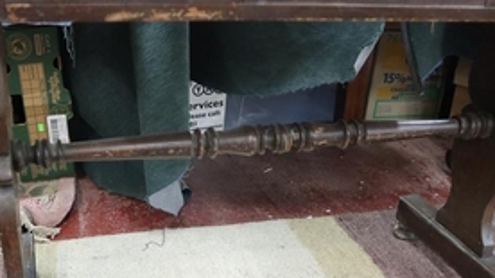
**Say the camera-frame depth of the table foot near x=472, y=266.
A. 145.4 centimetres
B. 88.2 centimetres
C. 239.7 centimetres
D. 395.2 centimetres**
A.

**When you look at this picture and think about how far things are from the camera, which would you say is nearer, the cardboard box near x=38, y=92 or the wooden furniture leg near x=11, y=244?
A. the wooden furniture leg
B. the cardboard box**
A.

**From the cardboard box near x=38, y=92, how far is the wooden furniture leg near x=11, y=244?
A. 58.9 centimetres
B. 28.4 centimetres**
A.

